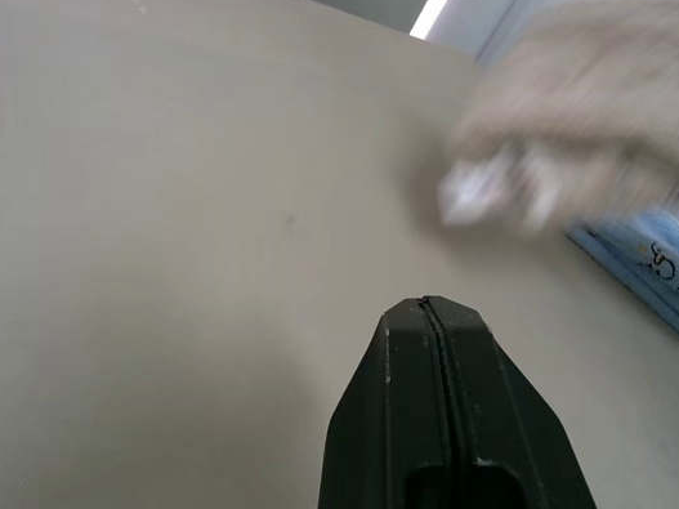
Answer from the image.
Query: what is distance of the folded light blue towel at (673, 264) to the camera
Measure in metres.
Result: 0.388
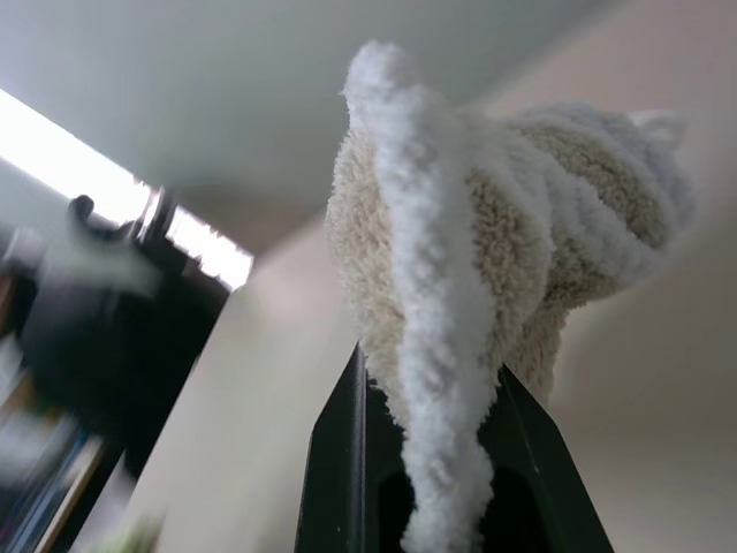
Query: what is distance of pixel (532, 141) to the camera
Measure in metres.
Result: 0.088
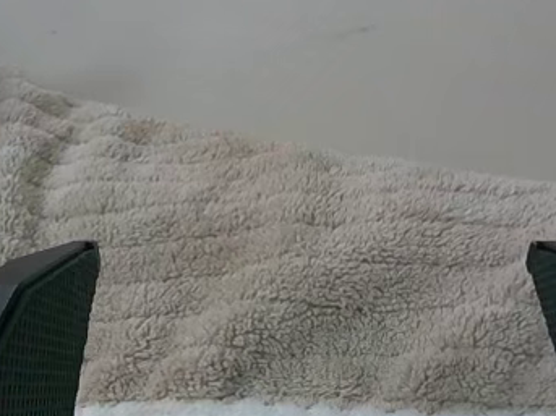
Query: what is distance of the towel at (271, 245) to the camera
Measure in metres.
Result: 0.160
